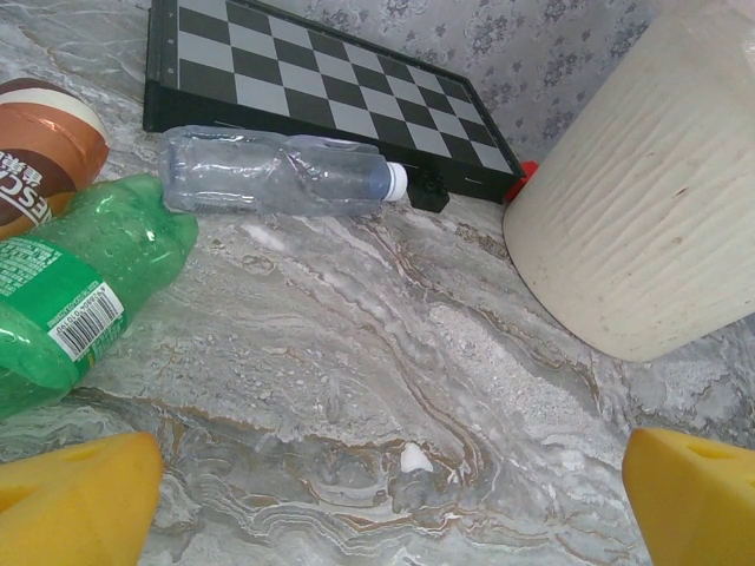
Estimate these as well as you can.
If I nudge the gripper to the left, will it move toward the brown-labelled bottle at <41, 146>?

Yes

I need the green bottle at <83, 284> at the white cap at <398, 182>. Do I move it left or right in the picture?

Right

To be at the green bottle at <83, 284>, must the white cap at <398, 182> go farther from the camera or closer to it?

Closer

To bring the green bottle at <83, 284> over to the white cap at <398, 182>, does the robot need to move it down or up in the image?

Up

